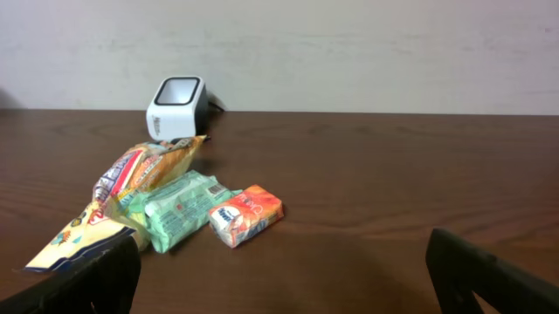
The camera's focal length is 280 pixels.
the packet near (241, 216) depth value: 30.0 cm.
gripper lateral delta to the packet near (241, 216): Left: 3.9 cm.
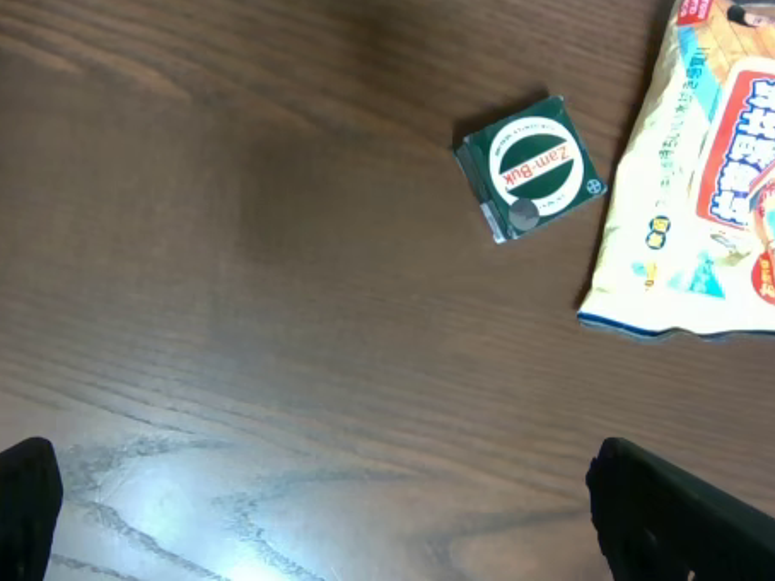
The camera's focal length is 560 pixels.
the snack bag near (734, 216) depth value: 28.8 cm.
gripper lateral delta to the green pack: Right: 11.2 cm.
